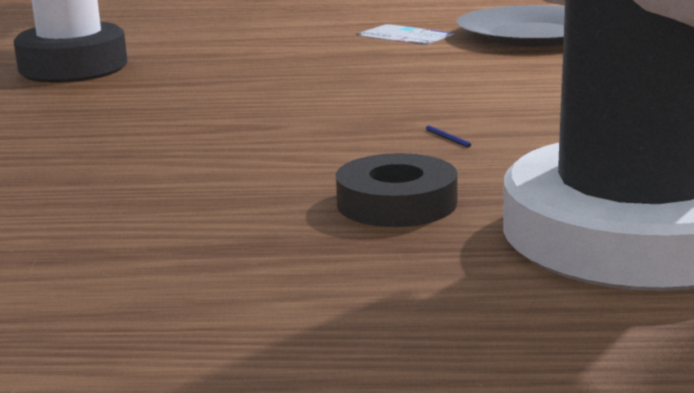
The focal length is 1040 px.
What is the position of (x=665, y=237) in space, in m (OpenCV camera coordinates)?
(0.149, 0.019, 0.488)

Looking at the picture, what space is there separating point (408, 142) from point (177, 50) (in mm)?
365

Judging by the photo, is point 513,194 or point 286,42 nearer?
point 513,194

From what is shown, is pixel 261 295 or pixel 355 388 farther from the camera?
pixel 261 295

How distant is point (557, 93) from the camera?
822 mm

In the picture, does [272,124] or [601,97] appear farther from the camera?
[272,124]

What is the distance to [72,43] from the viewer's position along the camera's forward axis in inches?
35.24

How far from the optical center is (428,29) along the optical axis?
41.19 inches

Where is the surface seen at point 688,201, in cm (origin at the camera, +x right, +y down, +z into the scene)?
(16.9, 0.2, 51.5)

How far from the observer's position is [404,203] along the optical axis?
22.87 inches

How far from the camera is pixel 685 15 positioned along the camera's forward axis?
1.519 ft

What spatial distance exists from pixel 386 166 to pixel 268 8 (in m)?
0.597

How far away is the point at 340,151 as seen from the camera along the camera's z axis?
0.710m

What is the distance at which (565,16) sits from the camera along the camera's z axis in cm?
52.5

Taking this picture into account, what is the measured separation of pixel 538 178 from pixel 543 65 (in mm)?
375

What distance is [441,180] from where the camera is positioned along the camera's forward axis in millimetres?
598

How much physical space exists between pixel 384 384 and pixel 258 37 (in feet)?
2.183
